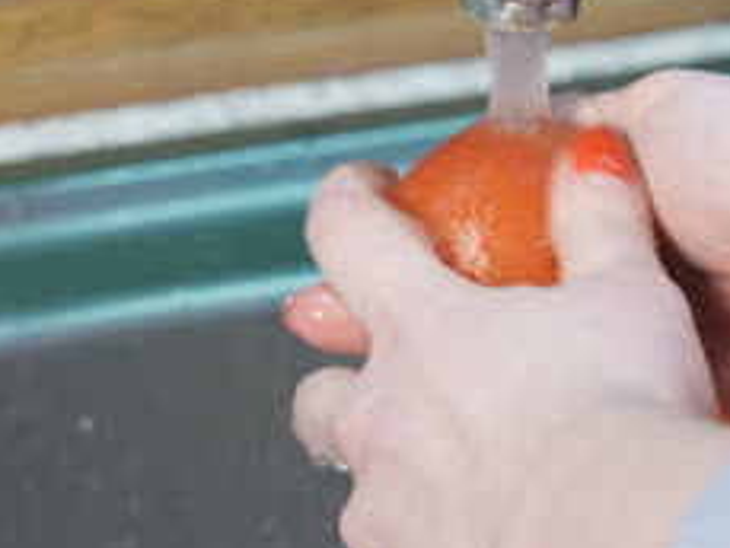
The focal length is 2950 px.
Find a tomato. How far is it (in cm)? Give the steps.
Pixel: (489, 199)
Endpoints: (479, 281), (498, 122)
Span in the image = sqrt((498 - 479)**2 + (281 - 122)**2) = 160 px
Actual span ~ 5.0 cm
Depth = focal length * actual span / span in the image = 2950 * 5.0 / 160 = 92.2 cm
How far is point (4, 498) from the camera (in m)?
1.10
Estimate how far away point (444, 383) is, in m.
0.80
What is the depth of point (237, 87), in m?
1.23
